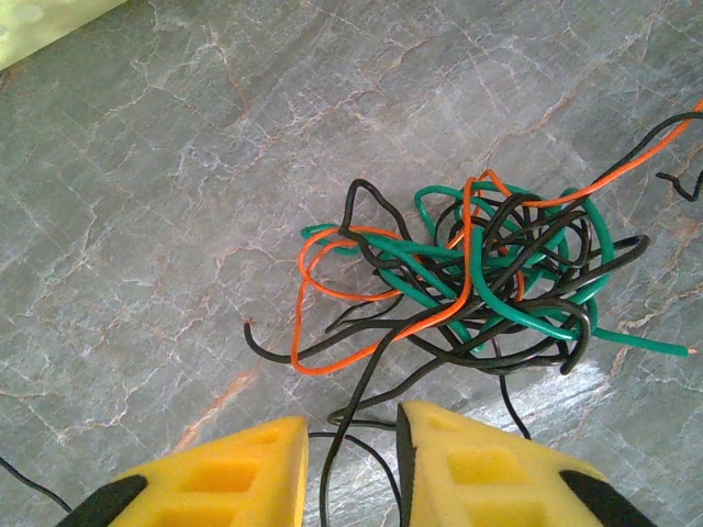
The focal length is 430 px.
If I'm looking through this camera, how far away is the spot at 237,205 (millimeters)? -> About 179 mm.
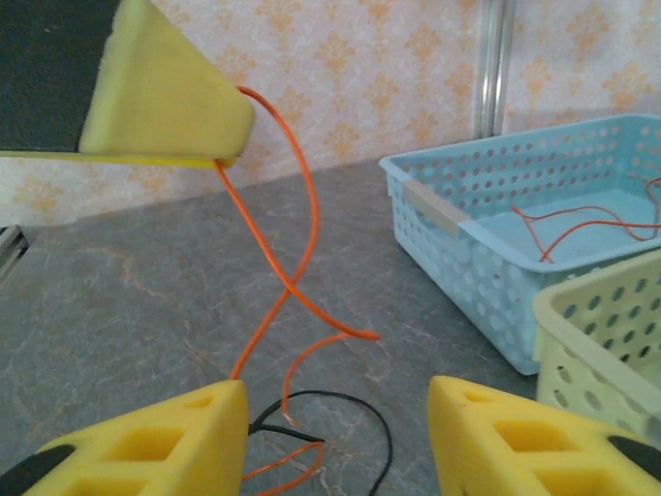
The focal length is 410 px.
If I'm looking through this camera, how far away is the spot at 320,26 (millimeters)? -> About 550 mm.
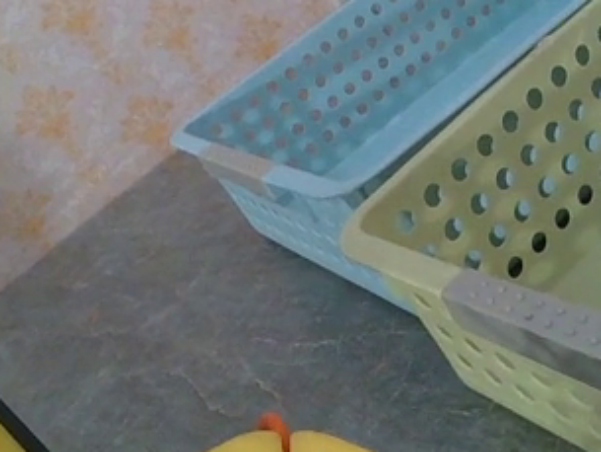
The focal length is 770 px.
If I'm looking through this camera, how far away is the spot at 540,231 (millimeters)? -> About 302 mm.
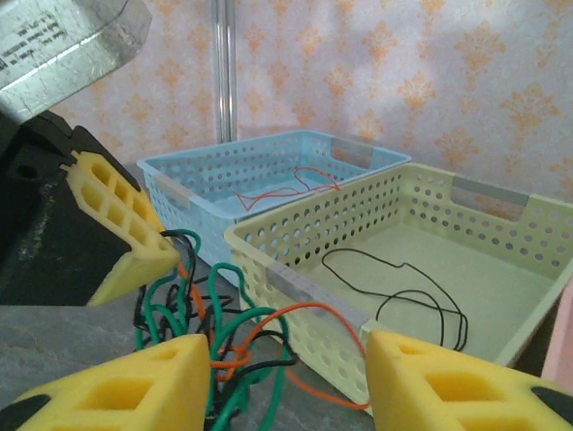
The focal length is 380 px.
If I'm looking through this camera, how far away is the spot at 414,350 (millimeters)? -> About 79 mm.
